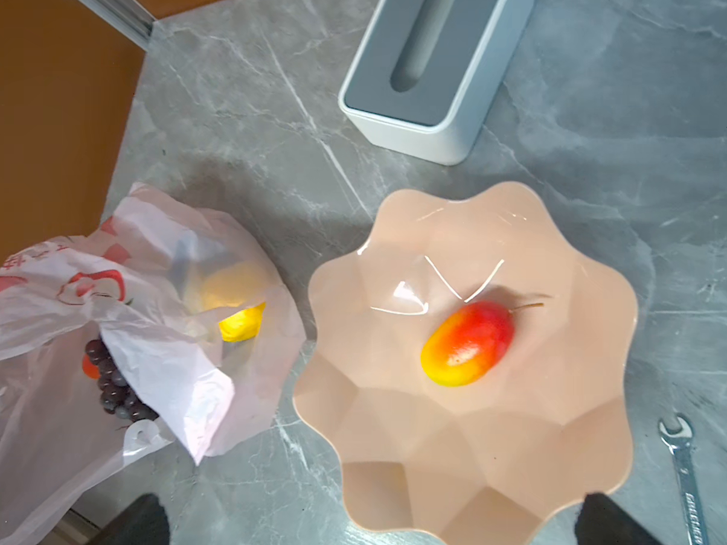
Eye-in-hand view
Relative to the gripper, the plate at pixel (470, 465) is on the right.
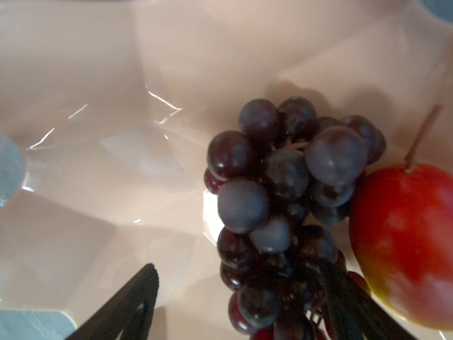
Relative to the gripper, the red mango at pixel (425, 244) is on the right.
